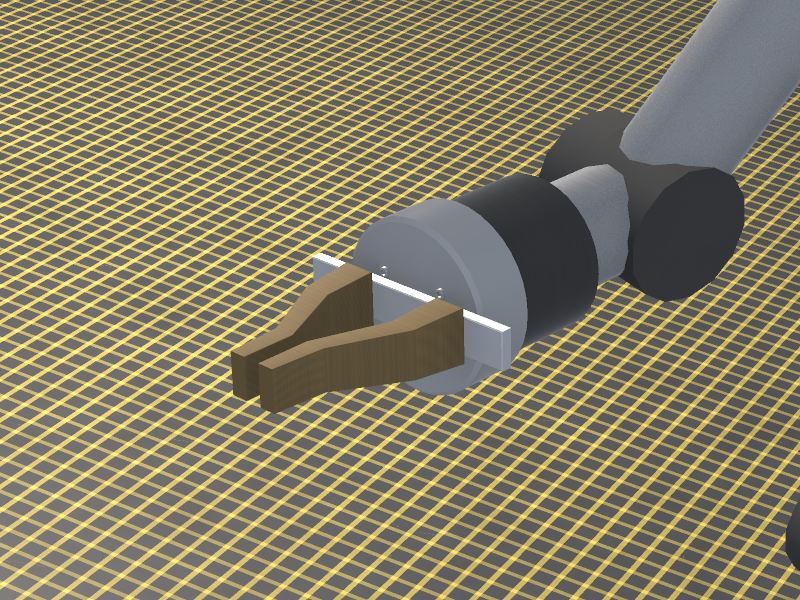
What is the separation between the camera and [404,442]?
63.20 inches

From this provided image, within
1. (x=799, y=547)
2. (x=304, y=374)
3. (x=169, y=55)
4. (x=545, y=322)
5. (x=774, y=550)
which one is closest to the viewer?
(x=304, y=374)

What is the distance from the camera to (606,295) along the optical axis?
1.844 m

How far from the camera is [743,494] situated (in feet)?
5.231

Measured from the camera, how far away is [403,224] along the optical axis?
103.8 cm

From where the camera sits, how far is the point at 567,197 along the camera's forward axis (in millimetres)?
1077

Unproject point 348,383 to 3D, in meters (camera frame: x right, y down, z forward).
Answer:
(-0.021, 0.035, 1.005)

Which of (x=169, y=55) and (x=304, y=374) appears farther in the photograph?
(x=169, y=55)

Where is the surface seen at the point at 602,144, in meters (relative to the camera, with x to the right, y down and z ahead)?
(0.095, -0.073, 1.135)

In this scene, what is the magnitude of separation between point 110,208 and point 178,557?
1.631 ft

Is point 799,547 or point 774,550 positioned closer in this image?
point 799,547

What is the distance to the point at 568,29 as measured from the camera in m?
2.378

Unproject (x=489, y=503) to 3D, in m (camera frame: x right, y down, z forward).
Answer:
(0.057, 0.130, 1.547)

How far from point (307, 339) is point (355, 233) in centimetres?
87.2

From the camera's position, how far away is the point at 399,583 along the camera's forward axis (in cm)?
145.1

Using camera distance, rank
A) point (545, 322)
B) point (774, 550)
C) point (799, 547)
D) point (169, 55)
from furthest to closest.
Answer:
1. point (169, 55)
2. point (774, 550)
3. point (799, 547)
4. point (545, 322)

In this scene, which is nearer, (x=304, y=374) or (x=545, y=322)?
(x=304, y=374)

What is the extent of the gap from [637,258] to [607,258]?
0.018 metres

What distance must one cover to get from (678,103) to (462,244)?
144 millimetres

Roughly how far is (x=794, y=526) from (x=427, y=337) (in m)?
0.369

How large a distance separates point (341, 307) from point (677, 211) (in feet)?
0.563

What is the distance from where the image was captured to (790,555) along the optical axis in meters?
1.312

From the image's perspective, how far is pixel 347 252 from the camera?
1860 millimetres
